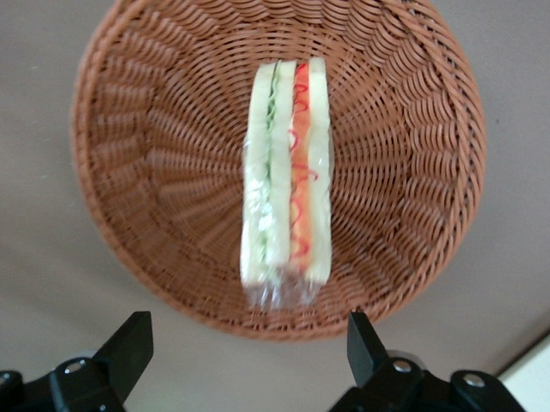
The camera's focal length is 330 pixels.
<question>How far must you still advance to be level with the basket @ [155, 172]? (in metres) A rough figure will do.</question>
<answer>0.14 m or so.</answer>
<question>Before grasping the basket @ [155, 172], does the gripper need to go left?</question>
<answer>Yes</answer>
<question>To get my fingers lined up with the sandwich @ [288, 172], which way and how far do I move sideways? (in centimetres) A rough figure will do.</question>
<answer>Looks like 2 cm right.</answer>
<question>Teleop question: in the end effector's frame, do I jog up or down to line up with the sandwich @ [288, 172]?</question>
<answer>Shift up.</answer>
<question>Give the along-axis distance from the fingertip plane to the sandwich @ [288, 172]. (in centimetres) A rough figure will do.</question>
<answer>It's 4 cm.</answer>
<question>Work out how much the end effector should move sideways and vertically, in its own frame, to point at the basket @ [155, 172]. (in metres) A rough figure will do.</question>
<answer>You'd move 0.09 m left and 0.06 m up.</answer>
